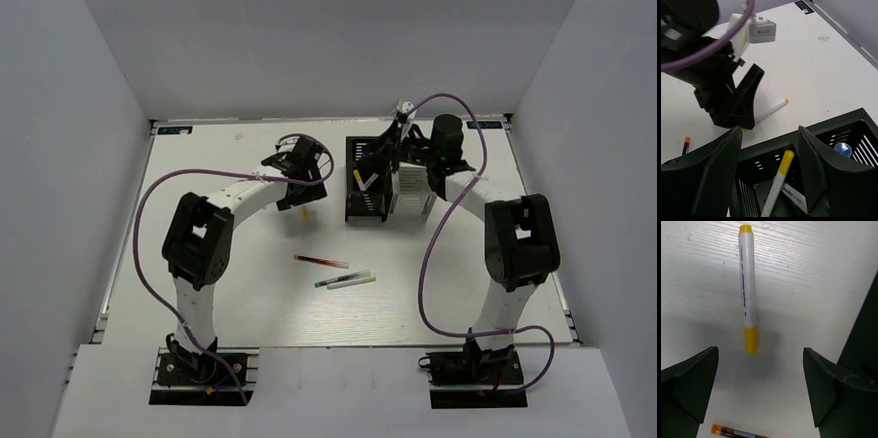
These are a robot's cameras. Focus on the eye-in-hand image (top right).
(1) How far is the black organiser at x=768, y=146 from my fingertips? No need to be exact.
Solution: 69 millimetres
(2) I need to line up with the white yellow-tipped pen at x=779, y=181. How far sideways? No need to be exact.
Solution: Right by 9 millimetres
(3) Give me the range from the camera to the white yellow-tipped pen at x=779, y=181. No need to be exact.
Solution: 223 millimetres
